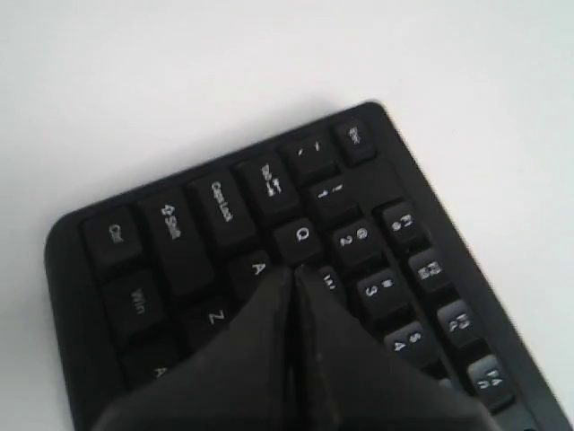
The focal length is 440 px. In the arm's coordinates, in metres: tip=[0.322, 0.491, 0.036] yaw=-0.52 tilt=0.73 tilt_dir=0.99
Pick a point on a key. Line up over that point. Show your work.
Key: at (258, 268)
Where the gripper would land: (280, 334)
Error right in the picture ≈ -0.009 m
Error up in the picture ≈ 0.020 m
Picture right, in the arm's axes = (cos(yaw), sin(yaw)) = (cos(-0.52), sin(-0.52)) = (0.868, -0.497)
Picture up, in the arm's axes = (-sin(yaw), cos(yaw)) = (0.497, 0.868)
Move = error right × picture right + error up × picture up = -0.009 × (0.868, -0.497) + 0.020 × (0.497, 0.868) = (0.002, 0.022) m
Target = tip + move = (0.322, 0.491) + (0.002, 0.022) = (0.324, 0.513) m
Distance to move = √(0.002² + 0.022²) = 0.022 m
Already lined up (within 0.02 m)? 0.022 ≥ 0.02, so no
